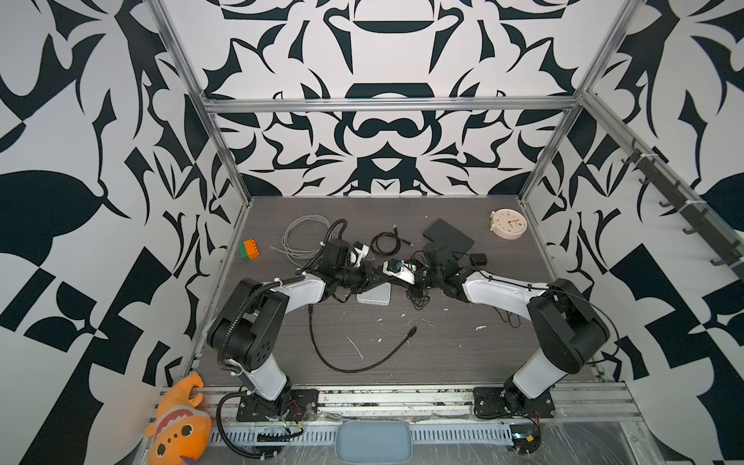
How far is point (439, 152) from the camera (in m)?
1.134
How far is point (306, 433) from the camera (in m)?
0.718
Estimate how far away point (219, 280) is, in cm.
104.6
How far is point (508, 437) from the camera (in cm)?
71.7
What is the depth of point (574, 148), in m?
0.992
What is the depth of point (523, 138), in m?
1.089
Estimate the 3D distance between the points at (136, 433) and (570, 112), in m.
1.505
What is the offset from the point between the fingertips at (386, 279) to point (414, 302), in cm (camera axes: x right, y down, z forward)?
9.1, 8.4, 4.7
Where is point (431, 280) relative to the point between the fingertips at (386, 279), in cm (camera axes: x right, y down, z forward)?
11.2, -1.8, -11.9
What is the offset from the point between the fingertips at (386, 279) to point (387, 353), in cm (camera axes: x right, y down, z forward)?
-0.1, 20.5, -4.4
